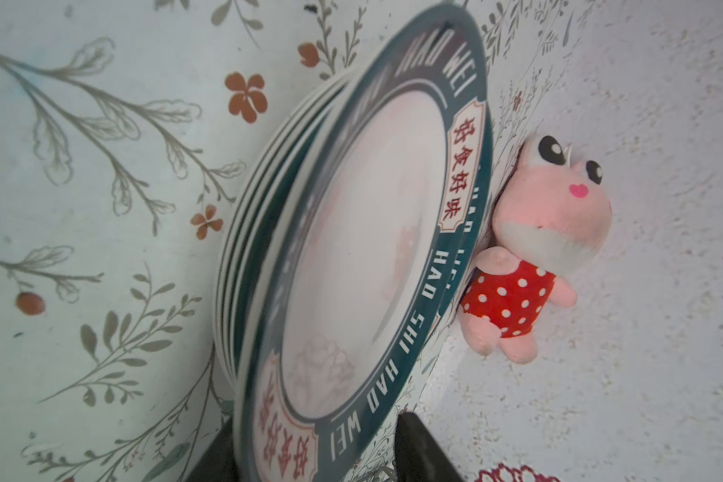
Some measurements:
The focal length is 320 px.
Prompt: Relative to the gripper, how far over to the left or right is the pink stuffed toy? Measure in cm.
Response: Approximately 20.3 centimeters right.

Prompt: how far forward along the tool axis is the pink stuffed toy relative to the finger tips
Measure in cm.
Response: 20.1 centimeters forward.

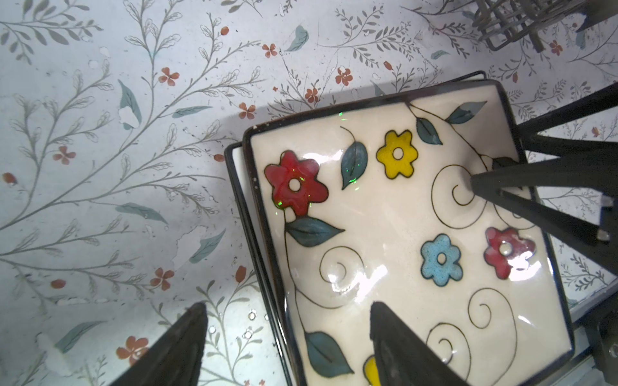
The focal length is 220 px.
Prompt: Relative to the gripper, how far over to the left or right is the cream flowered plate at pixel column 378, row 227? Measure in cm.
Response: Approximately 6.4 centimeters right.

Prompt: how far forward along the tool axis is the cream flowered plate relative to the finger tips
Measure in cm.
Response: 6.4 centimeters forward.

